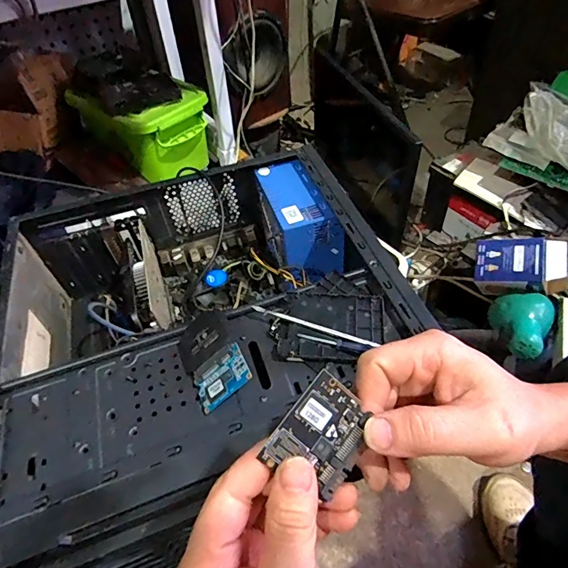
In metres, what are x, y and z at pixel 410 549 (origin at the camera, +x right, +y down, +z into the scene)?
(0.209, 0.437, 0.695)

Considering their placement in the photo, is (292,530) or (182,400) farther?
(182,400)

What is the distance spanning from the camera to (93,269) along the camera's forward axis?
661mm

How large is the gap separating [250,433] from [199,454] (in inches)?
1.66

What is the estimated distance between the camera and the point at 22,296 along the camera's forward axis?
0.512m

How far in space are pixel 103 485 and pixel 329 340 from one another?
21.6 centimetres

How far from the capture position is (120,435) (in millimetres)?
369

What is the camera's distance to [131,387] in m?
0.401

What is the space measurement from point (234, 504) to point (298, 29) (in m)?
1.511

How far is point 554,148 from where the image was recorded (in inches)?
29.96

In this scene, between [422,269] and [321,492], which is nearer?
[321,492]

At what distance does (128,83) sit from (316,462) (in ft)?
2.835

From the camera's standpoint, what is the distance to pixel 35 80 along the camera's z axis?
2.750 ft

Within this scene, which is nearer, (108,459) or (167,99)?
(108,459)

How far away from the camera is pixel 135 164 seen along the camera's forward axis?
3.058 feet

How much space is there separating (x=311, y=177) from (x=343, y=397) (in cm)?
41.9

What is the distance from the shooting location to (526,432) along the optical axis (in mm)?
211

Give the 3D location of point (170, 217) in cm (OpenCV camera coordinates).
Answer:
(-17.0, -10.1, 64.1)

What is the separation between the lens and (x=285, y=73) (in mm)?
1168

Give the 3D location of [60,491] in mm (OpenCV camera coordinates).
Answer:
(-169, 157, 335)

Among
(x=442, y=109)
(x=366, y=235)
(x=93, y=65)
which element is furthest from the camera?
(x=442, y=109)

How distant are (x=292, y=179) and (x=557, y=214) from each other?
0.578m

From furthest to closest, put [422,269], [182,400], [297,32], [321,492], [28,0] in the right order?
[297,32]
[422,269]
[28,0]
[182,400]
[321,492]
